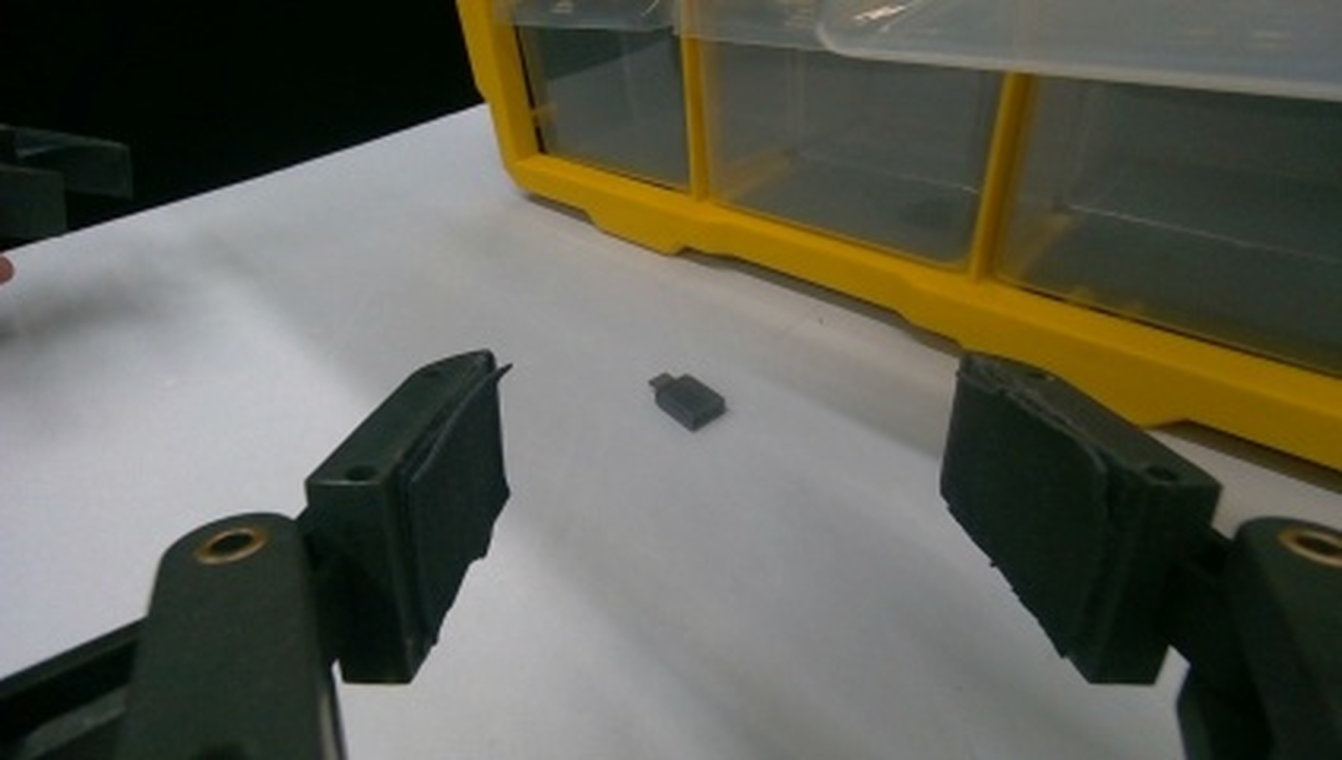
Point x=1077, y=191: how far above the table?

6.0 cm.

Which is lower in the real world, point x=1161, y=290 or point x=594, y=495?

Point x=594, y=495.

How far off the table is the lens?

14.2 cm.

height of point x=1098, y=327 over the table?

2.7 cm.

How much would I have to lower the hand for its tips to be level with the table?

6.9 cm.

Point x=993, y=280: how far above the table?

2.8 cm.

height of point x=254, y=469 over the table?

0.0 cm.

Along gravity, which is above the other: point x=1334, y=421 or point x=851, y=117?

Point x=851, y=117.

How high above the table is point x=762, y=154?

5.1 cm.

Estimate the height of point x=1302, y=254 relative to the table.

5.6 cm.

